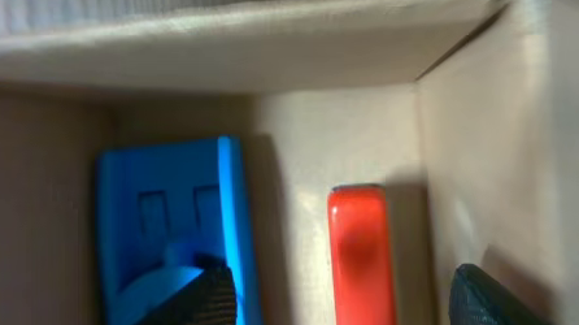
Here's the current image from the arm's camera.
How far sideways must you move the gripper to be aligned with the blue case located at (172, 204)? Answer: I'd say 65 mm to the left.
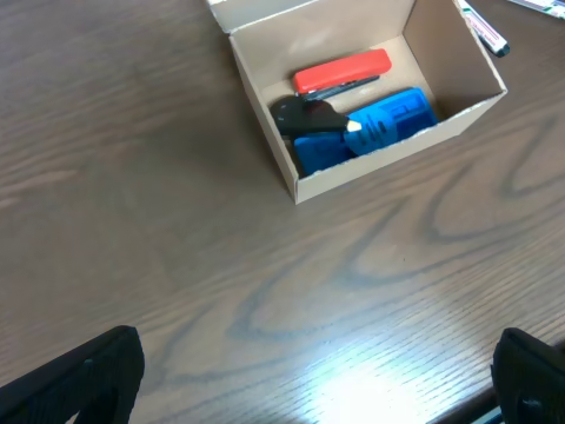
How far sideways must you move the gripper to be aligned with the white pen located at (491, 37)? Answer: I'd say 192 mm to the right.
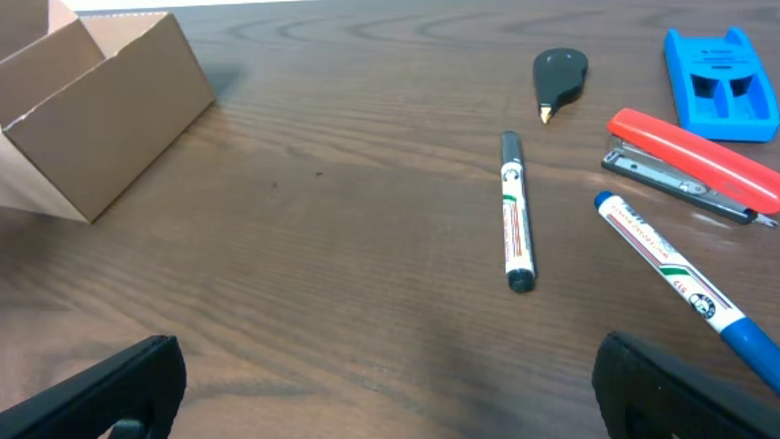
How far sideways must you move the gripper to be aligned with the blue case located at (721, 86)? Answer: I'd say 241 mm to the right.
